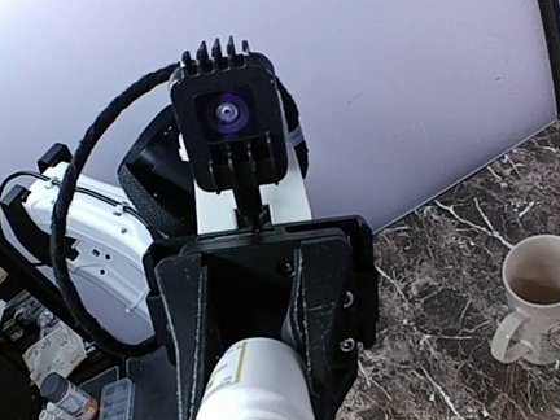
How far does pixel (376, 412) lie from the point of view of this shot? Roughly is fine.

50 centimeters from the camera.

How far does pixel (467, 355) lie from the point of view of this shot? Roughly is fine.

50 centimeters from the camera.

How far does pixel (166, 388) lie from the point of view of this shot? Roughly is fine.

68 centimeters from the camera.

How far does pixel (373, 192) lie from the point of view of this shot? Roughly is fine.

75 centimeters from the camera.

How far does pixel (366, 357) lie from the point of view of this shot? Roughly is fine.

57 centimeters from the camera.

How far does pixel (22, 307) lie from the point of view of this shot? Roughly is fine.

106 centimeters from the camera.

